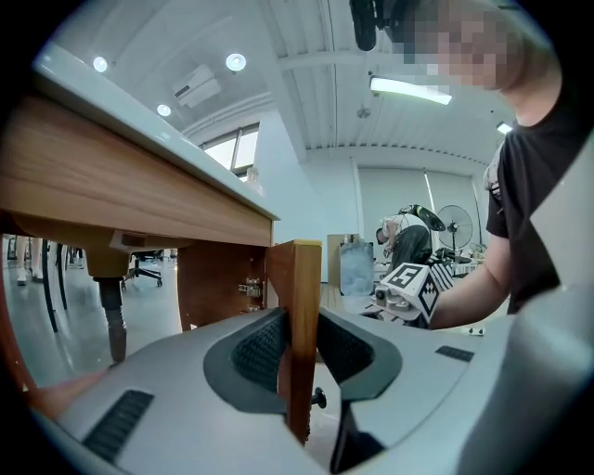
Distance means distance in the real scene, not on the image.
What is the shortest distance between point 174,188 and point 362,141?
11.171 ft

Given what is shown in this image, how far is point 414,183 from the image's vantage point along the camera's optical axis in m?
2.510

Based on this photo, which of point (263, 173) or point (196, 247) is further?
point (263, 173)

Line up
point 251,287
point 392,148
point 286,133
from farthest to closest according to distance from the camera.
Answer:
1. point 286,133
2. point 392,148
3. point 251,287

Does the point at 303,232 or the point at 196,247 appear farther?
the point at 303,232

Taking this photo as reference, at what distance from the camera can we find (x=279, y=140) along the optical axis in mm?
3084

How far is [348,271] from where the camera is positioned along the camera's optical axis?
80.18 inches

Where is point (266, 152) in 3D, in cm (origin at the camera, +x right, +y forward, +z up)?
(-81.7, 313.6, 217.5)

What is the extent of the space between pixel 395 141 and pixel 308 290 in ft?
12.061

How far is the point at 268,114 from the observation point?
3.286 metres

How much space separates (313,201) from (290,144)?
1.632 metres

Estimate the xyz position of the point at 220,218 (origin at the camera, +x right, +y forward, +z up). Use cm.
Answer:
(-11.0, 18.0, 2.9)

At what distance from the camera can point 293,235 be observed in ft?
9.271

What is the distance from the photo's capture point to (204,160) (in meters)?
0.124

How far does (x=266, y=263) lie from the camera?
31.3 centimetres

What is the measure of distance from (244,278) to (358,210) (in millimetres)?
2699

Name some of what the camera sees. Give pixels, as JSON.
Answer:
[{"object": "knob", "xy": [318, 399]}]

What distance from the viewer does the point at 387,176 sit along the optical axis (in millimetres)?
2644
